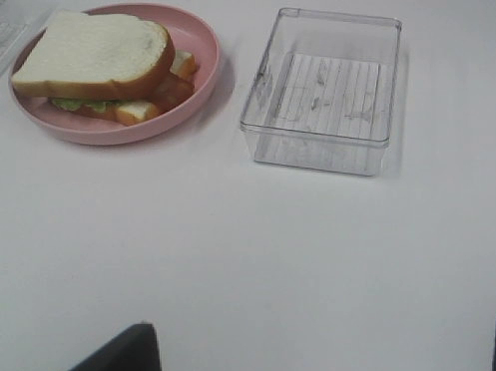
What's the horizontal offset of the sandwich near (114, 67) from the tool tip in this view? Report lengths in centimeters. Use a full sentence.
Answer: The arm's lateral step to align the jaws with the sandwich near (114, 67) is 18.0 centimeters left.
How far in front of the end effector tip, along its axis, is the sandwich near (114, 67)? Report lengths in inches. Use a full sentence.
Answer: Depth-wise, along the approach, the sandwich near (114, 67) lies in front of the fingers by 15.2 inches.
